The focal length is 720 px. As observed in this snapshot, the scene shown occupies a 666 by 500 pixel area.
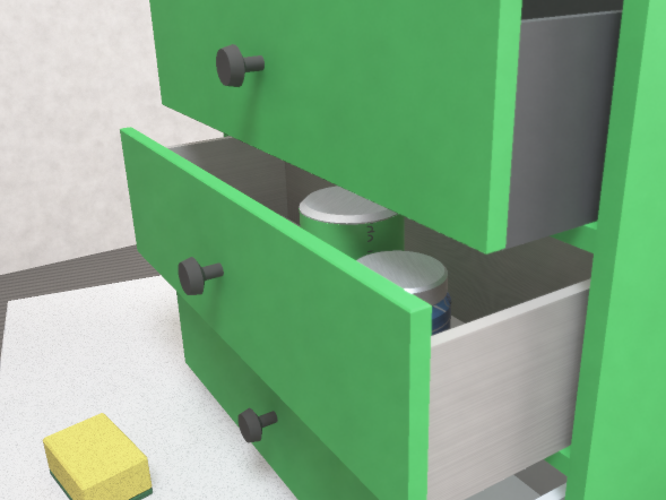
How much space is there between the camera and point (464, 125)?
12.75 inches

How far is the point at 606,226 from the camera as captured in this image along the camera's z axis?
35.3cm

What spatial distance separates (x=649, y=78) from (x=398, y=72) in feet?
0.38

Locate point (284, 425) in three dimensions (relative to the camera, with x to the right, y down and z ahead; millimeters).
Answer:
(-39, 141, 576)

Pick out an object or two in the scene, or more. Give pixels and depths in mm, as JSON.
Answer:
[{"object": "sponge", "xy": [97, 467], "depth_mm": 595}]

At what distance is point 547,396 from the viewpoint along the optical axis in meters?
0.40

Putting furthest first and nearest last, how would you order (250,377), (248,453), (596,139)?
(248,453)
(250,377)
(596,139)

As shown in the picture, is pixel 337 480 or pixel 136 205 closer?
pixel 337 480

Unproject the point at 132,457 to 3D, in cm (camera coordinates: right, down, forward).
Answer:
(-16.9, 17.5, 60.5)

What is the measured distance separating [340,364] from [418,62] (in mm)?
163

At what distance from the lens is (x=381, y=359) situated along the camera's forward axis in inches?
13.72

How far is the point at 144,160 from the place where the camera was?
625 millimetres

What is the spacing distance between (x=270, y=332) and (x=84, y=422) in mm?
285

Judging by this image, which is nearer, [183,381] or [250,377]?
[250,377]

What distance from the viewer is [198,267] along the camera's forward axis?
49.8 centimetres

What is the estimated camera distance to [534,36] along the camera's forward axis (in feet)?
1.01

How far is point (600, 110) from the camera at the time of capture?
344 mm

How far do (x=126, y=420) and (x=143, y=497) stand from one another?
0.403 ft
